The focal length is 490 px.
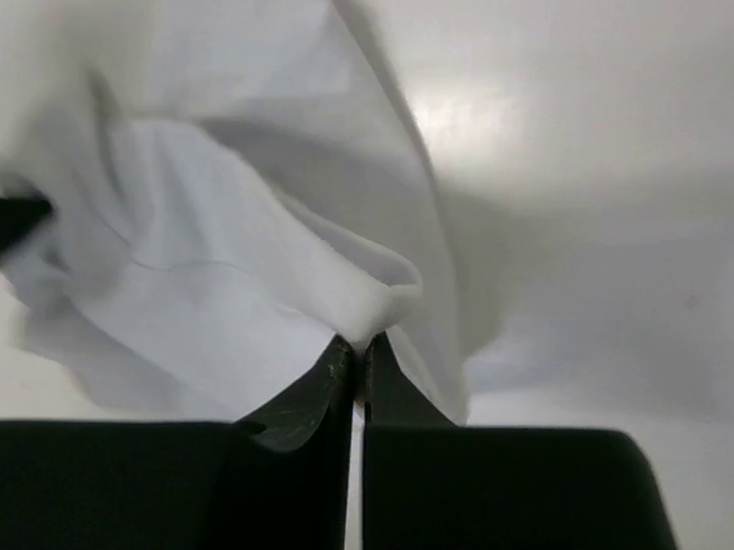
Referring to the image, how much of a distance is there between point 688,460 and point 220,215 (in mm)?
238

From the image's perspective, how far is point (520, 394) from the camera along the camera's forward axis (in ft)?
0.725

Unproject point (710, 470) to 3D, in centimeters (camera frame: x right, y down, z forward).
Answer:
(14.3, 8.2, 19.8)

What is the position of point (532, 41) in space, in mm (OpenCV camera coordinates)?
(62, -87, 181)

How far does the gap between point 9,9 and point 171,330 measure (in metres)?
0.199

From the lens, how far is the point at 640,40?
0.167 meters

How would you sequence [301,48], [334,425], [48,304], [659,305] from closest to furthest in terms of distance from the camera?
[334,425] → [659,305] → [301,48] → [48,304]

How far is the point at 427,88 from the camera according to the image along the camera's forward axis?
0.657 feet

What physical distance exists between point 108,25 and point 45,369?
0.246 metres

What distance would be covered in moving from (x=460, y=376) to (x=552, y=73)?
5.32 inches

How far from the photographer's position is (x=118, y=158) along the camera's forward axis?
0.258 m

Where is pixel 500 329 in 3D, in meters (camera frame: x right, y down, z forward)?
(0.059, 0.024, 0.216)

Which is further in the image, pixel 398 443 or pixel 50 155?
pixel 50 155

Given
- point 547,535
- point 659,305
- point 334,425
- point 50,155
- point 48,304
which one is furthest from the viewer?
point 48,304

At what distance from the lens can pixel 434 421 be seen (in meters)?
0.080

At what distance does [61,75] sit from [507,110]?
0.243 metres

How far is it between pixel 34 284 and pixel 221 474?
0.297 meters

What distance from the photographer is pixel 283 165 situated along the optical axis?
0.233 m

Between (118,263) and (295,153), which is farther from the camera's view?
(118,263)

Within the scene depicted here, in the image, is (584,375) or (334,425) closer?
(334,425)

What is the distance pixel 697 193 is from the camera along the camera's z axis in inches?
6.81

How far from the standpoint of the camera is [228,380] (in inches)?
10.35

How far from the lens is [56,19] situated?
265 mm
